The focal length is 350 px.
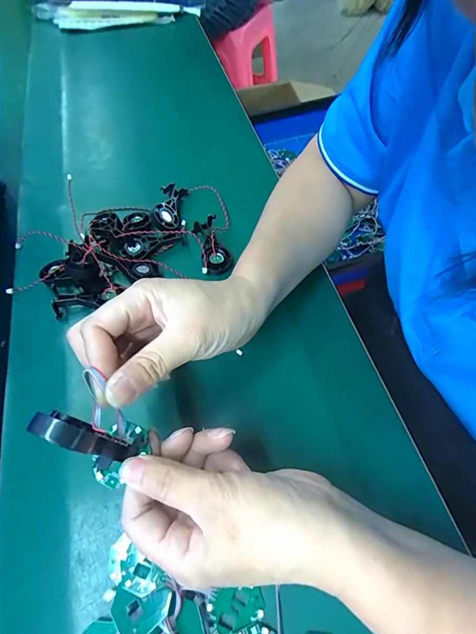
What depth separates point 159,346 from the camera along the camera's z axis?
19.8cm

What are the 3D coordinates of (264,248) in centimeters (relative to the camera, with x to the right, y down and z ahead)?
(2.0, -5.2, 26.1)

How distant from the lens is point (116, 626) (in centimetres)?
20.3

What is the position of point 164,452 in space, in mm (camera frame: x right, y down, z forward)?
(-42, 78, 202)

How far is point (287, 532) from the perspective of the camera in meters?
0.154

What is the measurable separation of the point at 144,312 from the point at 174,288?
0.023 m

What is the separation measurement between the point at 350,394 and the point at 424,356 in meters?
0.064

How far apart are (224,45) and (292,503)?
4.732ft

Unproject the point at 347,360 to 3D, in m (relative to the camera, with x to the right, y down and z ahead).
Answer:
(0.093, 0.037, 0.292)

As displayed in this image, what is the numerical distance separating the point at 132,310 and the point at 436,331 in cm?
19.3

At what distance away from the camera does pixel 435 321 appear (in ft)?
0.735

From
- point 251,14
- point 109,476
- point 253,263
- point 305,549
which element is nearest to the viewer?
point 305,549

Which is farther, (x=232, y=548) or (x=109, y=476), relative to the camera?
(x=109, y=476)

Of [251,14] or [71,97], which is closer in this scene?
[71,97]

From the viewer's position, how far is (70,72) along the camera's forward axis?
1.844 ft

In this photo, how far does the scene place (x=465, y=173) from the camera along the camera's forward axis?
164 millimetres

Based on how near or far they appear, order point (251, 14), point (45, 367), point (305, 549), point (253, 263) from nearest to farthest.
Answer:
point (305, 549) < point (253, 263) < point (45, 367) < point (251, 14)

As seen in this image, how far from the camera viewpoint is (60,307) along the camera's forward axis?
1.054 feet

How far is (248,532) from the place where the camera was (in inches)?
6.10

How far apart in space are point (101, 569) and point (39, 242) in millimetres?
310

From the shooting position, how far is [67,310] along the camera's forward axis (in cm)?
32.5

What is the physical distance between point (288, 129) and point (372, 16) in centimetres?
206.9
